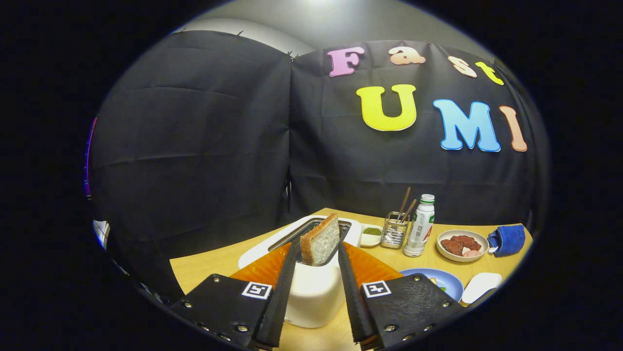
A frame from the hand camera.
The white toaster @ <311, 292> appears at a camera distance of 93 millimeters.
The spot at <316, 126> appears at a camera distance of 883 millimeters.
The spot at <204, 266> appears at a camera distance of 268 millimeters.
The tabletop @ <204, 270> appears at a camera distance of 252 millimeters.
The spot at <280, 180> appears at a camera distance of 947 millimeters.
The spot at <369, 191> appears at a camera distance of 738 millimeters.
